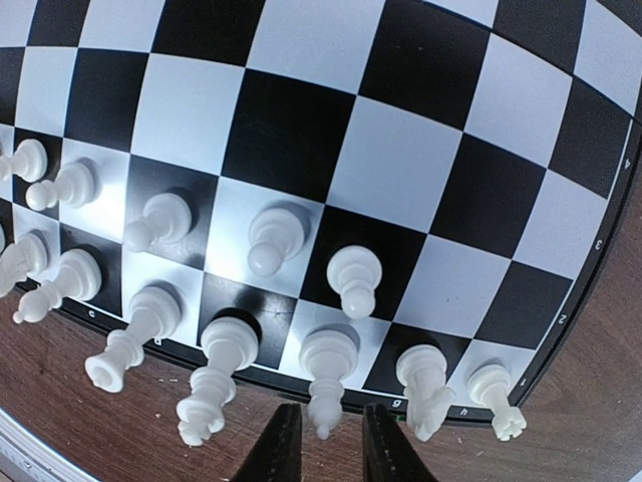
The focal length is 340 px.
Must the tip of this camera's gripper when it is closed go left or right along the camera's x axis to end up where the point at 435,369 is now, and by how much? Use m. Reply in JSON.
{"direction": "right", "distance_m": 0.035}

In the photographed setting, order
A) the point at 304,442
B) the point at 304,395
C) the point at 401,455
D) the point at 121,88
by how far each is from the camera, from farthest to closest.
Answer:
the point at 304,442, the point at 304,395, the point at 121,88, the point at 401,455

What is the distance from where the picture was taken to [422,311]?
0.106m

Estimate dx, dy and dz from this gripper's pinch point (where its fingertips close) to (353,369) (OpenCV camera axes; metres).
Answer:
(0.008, -0.011, 0.016)

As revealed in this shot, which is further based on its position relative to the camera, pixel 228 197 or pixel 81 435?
pixel 81 435

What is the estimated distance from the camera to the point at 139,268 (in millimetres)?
105

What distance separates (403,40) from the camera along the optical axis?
0.080 meters

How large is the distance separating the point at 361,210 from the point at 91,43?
104 mm

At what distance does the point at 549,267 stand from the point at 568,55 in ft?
0.233

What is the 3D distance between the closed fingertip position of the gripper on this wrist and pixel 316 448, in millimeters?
84

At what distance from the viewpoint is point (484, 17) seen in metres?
0.076

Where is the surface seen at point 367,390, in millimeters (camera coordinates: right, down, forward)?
(16, 56, 118)

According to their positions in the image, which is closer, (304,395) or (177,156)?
(177,156)

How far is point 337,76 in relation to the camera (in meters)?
0.084

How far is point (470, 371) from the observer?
11.5cm

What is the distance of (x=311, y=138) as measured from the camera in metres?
0.090

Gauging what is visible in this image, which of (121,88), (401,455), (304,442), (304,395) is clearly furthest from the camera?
(304,442)

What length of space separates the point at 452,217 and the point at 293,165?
1.91 inches

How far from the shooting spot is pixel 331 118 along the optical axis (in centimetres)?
8.8

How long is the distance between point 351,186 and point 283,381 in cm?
7.5

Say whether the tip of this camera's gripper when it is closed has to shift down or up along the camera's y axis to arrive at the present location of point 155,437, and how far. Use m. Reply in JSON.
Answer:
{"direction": "down", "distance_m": 0.063}

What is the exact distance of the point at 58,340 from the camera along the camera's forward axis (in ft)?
0.464

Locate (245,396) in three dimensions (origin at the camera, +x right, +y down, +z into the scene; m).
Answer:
(-0.037, 0.073, 0.143)

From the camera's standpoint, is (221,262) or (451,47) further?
(221,262)

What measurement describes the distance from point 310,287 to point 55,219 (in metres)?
0.100

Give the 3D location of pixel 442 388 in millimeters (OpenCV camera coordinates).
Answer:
(36, 46, 93)

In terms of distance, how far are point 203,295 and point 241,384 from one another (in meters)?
0.040
